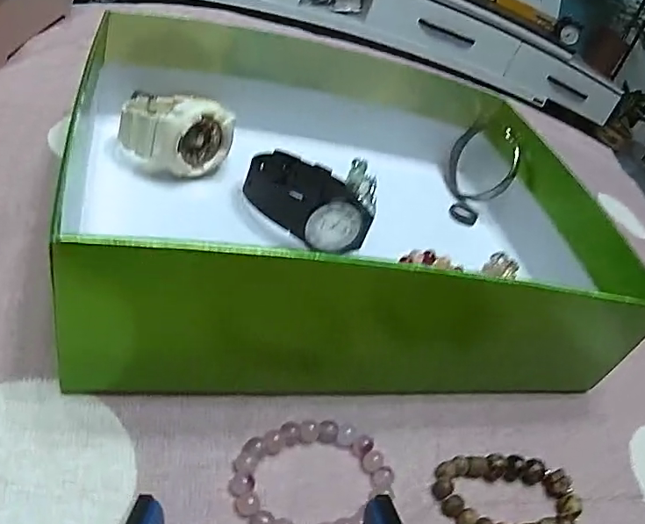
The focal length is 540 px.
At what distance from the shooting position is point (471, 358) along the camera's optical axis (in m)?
0.217

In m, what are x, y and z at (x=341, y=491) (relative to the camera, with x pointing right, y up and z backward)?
(0.008, -0.083, -0.184)

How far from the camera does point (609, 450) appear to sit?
25.4 centimetres

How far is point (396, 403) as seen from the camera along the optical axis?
8.83 inches

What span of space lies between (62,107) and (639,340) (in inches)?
14.26

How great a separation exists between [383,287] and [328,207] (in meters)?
0.092

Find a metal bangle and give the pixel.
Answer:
(483, 159)

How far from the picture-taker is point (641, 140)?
2.551 metres

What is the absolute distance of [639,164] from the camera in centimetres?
258.1

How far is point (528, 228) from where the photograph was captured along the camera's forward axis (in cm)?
34.1

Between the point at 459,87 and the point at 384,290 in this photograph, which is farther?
the point at 459,87

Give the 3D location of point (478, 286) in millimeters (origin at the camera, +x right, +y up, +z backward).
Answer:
(54, -7, -182)

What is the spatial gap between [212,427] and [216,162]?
0.510 ft

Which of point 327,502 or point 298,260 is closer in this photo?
point 298,260

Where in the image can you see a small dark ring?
(462, 213)

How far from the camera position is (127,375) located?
0.174m

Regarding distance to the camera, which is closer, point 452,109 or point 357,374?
point 357,374

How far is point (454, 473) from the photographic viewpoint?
0.203 m

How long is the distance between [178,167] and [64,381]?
0.139 m
